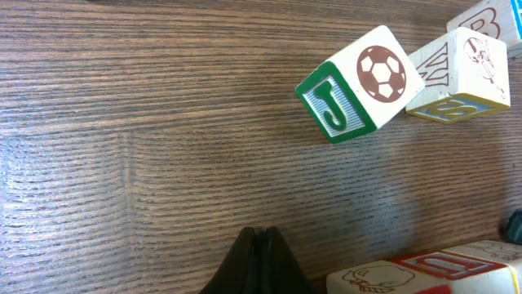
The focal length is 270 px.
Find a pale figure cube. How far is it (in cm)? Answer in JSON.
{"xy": [461, 69], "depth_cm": 10.7}
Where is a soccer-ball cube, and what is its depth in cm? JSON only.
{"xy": [358, 82], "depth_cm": 8.8}
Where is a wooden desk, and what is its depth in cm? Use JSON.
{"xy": [163, 122], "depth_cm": 9.7}
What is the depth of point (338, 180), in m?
0.115
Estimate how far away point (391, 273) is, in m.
0.098
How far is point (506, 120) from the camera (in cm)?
15.6
